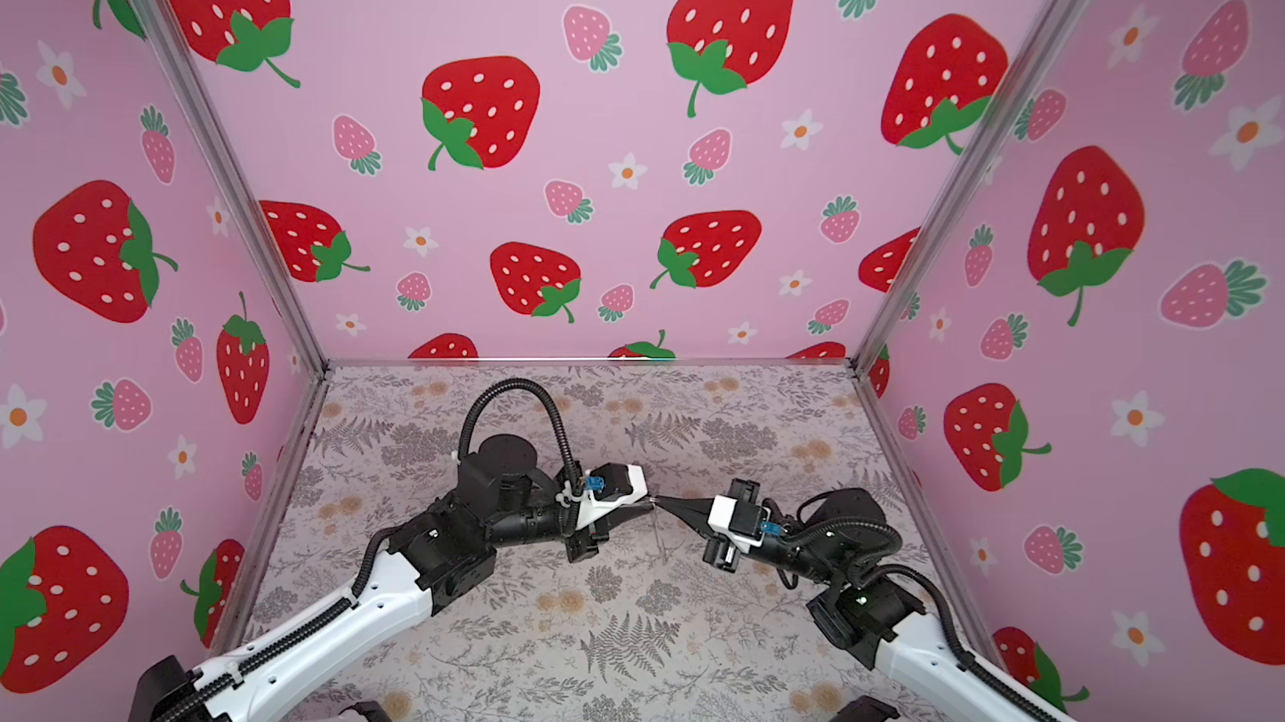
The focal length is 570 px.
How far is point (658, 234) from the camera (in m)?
1.046
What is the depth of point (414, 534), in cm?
54.2
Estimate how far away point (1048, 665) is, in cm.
80.1
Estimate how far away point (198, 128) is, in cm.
85.4
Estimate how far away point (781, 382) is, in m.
1.213
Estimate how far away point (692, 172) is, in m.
0.960
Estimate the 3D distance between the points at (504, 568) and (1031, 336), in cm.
86.7
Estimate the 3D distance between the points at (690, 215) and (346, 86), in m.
0.594
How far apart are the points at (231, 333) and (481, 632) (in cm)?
64.3
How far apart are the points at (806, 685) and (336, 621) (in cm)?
68.8
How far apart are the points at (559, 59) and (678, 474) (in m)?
0.703
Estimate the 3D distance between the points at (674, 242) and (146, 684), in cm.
96.6
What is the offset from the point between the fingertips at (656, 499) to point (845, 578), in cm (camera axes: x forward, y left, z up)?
-9.4, -17.1, -6.4
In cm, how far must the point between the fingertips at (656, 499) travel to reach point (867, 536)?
21.6
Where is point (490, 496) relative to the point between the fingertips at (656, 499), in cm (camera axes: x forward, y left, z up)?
-13.0, 17.5, 2.1
